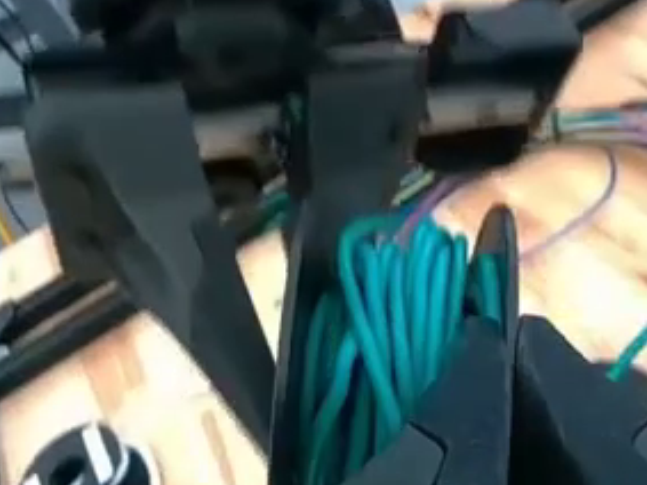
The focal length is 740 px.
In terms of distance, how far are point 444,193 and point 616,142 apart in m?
0.13

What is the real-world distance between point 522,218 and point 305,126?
14.13 inches

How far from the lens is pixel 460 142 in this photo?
21.7 cm

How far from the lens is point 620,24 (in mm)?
594

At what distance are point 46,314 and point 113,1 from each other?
18.98 inches

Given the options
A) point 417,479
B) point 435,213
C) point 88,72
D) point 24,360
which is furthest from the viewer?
point 24,360

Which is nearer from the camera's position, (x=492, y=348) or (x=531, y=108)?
(x=492, y=348)

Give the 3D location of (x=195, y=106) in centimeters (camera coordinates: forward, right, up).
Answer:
(18.0, -2.9, 3.2)

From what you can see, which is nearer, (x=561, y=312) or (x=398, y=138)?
(x=398, y=138)

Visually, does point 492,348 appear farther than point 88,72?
No

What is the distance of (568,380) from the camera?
0.266 feet

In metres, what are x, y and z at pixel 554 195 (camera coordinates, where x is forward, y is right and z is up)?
(0.500, 0.161, 0.033)

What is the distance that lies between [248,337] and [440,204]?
0.40 metres

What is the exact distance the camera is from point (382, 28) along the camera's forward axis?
0.630ft

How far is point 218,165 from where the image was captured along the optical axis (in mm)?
195

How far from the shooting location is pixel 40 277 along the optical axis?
0.65 metres

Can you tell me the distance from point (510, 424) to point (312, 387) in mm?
55

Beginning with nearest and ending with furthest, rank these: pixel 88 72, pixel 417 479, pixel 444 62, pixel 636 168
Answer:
pixel 417 479 → pixel 88 72 → pixel 444 62 → pixel 636 168

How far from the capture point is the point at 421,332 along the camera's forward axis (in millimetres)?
123

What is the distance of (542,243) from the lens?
477 millimetres

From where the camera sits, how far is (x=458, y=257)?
13.1 cm

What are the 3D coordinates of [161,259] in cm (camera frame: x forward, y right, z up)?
(15.2, -3.1, -0.3)

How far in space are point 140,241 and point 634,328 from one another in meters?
0.34
